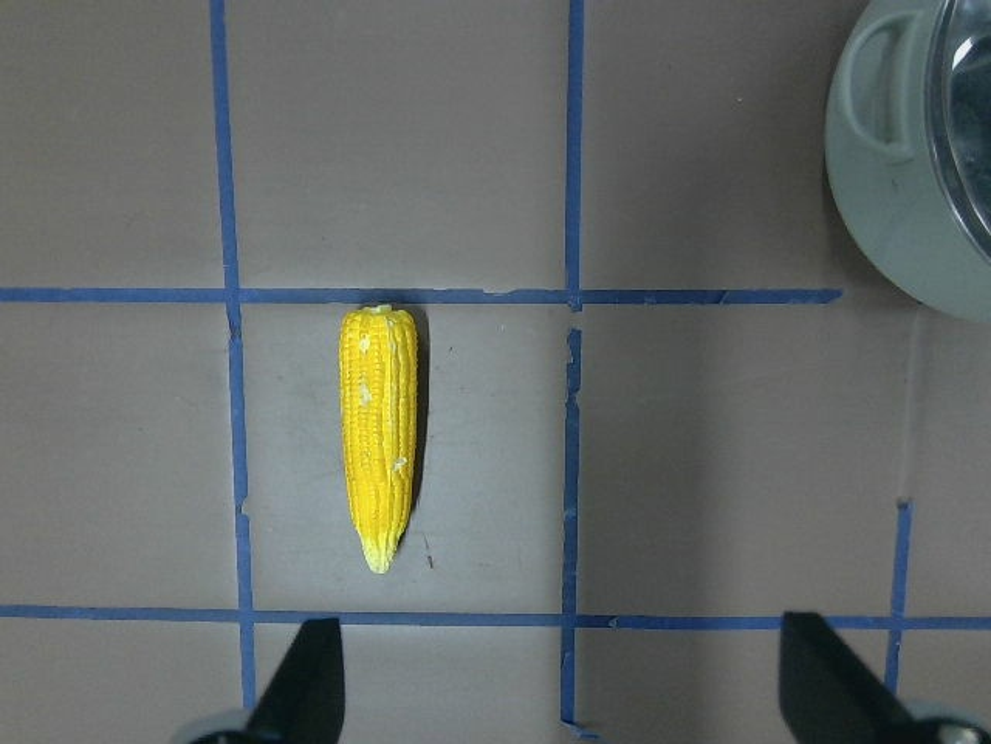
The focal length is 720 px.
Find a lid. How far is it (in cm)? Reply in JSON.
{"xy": [962, 45], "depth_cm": 36.7}
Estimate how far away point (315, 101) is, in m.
0.481
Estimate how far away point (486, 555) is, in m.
0.523
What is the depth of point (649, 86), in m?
0.474
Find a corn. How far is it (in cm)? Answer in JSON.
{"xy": [377, 357], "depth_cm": 45.6}
